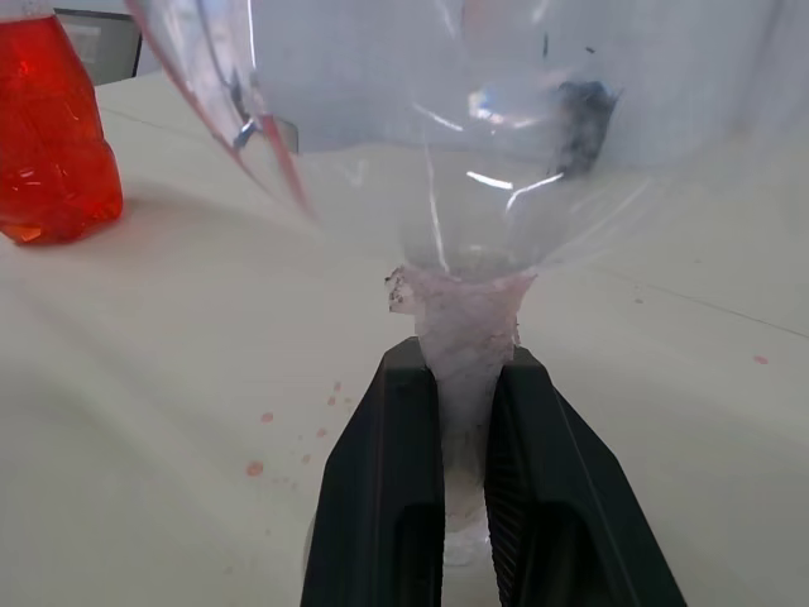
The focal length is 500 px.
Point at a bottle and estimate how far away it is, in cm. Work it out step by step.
Pixel: (60, 182)
Endpoints: (61, 27), (61, 242)
Size in the image = 242 - 27 = 215 px
Physical size ≈ 10.1 cm
Depth = focal length * physical size / size in the image = 500 * 10.1 / 215 = 23.5 cm
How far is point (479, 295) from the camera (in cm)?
6.9
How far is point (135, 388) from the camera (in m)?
0.163
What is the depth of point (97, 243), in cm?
24.1
